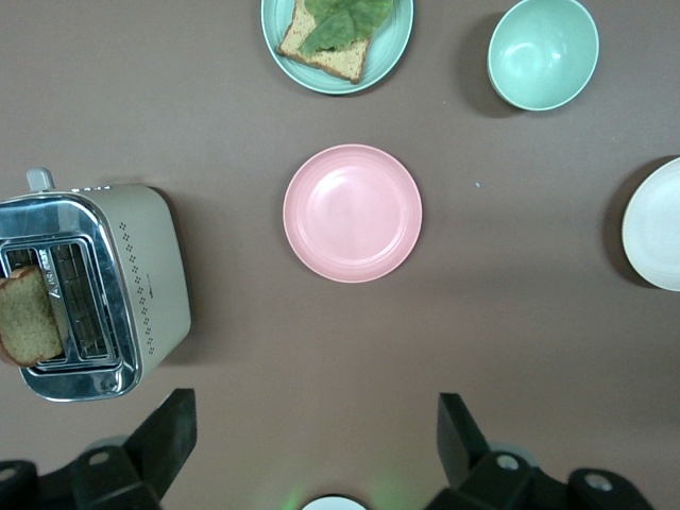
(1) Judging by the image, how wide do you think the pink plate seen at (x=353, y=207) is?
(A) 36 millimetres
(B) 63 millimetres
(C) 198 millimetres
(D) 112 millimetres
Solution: (C) 198 millimetres
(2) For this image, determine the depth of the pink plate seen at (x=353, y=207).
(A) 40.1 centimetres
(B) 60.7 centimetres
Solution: (B) 60.7 centimetres
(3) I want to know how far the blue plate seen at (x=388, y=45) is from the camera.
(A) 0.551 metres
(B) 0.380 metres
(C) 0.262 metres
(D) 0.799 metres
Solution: (A) 0.551 metres
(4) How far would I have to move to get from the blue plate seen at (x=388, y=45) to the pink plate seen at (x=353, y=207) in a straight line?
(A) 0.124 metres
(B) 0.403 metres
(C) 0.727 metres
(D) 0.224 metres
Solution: (D) 0.224 metres
